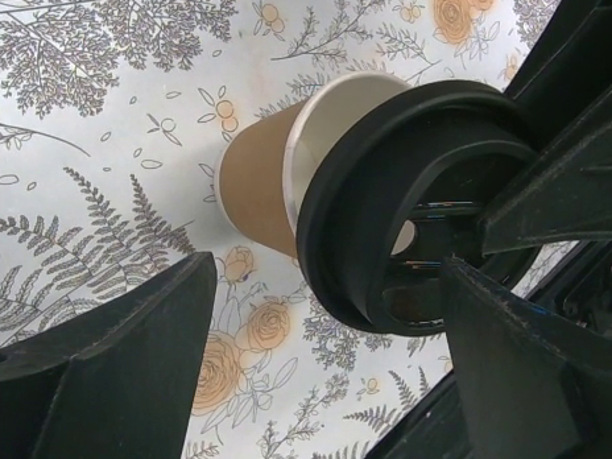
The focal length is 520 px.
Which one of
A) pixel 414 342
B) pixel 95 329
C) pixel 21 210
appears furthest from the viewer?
pixel 414 342

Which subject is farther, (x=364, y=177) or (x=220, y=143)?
(x=220, y=143)

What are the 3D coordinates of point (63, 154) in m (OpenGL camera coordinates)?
(-0.105, 0.032, -0.226)

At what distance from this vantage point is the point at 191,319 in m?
0.130

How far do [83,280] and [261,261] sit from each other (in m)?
0.090

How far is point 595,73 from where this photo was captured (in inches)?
6.31

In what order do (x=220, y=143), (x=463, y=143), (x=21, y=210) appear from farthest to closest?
(x=220, y=143) > (x=21, y=210) > (x=463, y=143)

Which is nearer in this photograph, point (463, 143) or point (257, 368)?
point (463, 143)

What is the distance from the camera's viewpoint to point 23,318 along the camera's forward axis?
222 millimetres

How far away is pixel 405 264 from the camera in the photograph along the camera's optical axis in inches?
6.23

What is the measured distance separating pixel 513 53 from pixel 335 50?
7.18 inches

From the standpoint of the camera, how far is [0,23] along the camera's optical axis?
21.0cm

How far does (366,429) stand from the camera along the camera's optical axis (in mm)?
333

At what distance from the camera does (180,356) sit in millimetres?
120

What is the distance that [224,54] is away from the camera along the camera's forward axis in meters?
0.265

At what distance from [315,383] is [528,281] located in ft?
0.724

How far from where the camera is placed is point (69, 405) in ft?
0.234

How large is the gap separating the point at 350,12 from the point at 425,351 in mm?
230

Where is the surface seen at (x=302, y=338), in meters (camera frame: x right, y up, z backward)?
(-0.002, -0.062, -0.302)

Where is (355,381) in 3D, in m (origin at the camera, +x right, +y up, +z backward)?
(0.031, -0.095, -0.326)

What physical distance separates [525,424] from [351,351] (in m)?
0.243

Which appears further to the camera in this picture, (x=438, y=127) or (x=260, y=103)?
(x=260, y=103)

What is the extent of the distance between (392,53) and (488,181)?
0.204 metres
